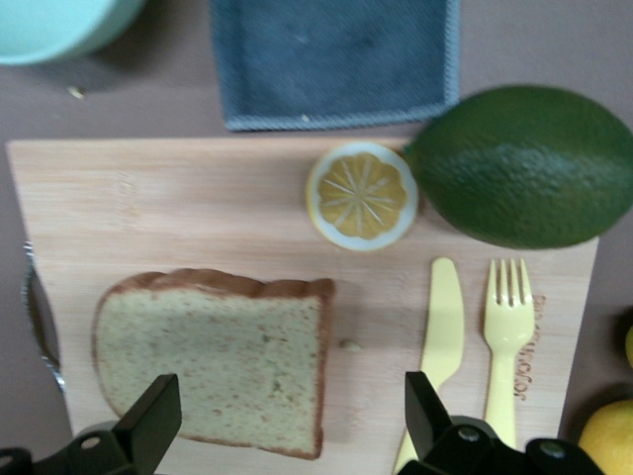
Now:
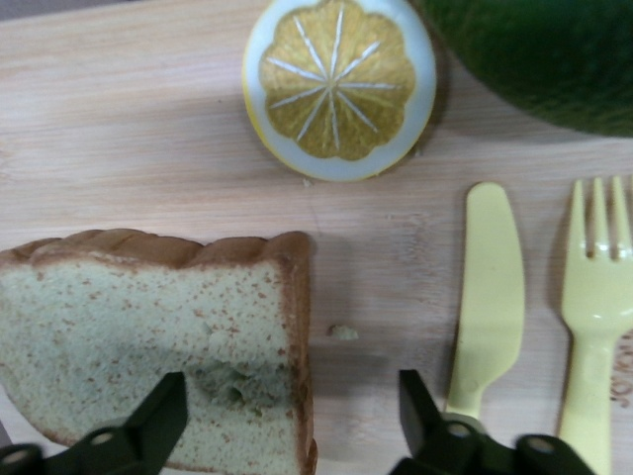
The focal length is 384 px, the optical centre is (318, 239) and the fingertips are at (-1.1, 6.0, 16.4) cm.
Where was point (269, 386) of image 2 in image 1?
[301, 379]
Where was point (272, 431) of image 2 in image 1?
[298, 413]
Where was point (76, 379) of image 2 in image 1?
[160, 373]
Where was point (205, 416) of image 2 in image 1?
[251, 401]
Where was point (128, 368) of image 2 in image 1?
[202, 365]
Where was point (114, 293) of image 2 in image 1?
[204, 312]
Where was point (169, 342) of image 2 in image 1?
[237, 347]
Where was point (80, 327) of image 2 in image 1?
[173, 334]
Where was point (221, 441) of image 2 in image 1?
[259, 421]
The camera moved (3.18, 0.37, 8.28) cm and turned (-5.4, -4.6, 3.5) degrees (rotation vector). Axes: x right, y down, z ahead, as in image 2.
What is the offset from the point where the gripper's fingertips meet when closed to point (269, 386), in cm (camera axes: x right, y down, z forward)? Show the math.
In image 1: (301, 379)
Lens distortion: small
Corrected for the turn = (301, 379) rotated by (5.4, 4.6, -3.5) degrees = (339, 339)
Disparity in x = 339 − 269 = 70 px
Pixels from centre = 339 − 318 = 21 px
Depth = (focal length × move right − pixels from centre × move ahead) / disparity = (384 × 3.18 − 21 × 8.28) / 70 = (1221.12 − 173.88) / 70 = 1047.24 / 70 = 15.0 cm
Right of the camera = (x − centre x) × depth / focal length = (269 − 318) × 15.0 / 384 = -1.9 cm
Down from the camera = (y − centre y) × depth / focal length = (386 − 239) × 15.0 / 384 = 5.7 cm
Offset = (right, down, depth) − fingertips = (-1.9, 5.7, 15.0) − (-1.1, 6.0, 16.4) = (-0.8, -0.3, -1.4) cm
Is that point where the fingertips would close? yes
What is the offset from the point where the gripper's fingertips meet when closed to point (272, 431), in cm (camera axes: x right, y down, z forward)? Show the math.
In image 1: (298, 413)
Lens distortion: small
Corrected for the turn = (298, 413) rotated by (5.4, 4.6, -3.5) degrees = (338, 371)
Disparity in x = 338 − 272 = 66 px
Pixels from centre = 338 − 318 = 20 px
Depth = (focal length × move right − pixels from centre × move ahead) / disparity = (384 × 3.18 − 20 × 8.28) / 66 = (1221.12 − 165.6) / 66 = 1055.52 / 66 = 16.0 cm
Right of the camera ≈ -1.9 cm
Down from the camera ≈ 8.2 cm
Offset = (right, down, depth) − fingertips = (-1.9, 8.2, 16.0) − (-1.1, 6.0, 16.4) = (-0.8, 2.2, -0.4) cm
Is that point where the fingertips would close? no
